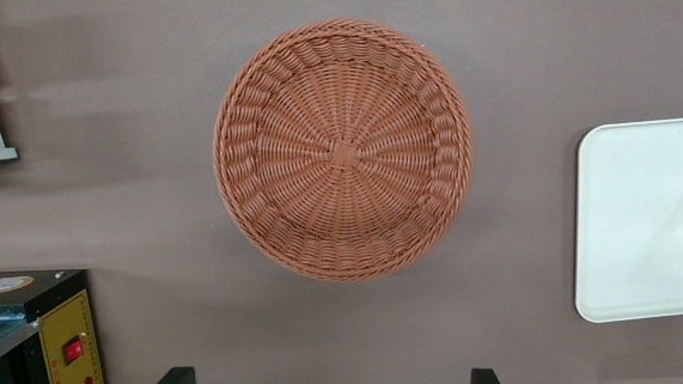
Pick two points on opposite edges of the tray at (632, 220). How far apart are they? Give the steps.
Real size ≈ 26.5 cm
Opposite edges: (663, 121), (663, 316)
Apparent size = 316 - 121 = 195 px
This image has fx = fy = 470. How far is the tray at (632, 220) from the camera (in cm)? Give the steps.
Depth = focal length × real size / apparent size = 470 × 26.5 / 195 = 63.9 cm
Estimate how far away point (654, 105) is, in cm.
57.3
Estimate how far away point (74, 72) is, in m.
0.547
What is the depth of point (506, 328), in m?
0.639
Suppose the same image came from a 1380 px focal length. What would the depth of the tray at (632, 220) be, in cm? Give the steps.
Depth = focal length × real size / apparent size = 1380 × 26.5 / 195 = 187.5 cm
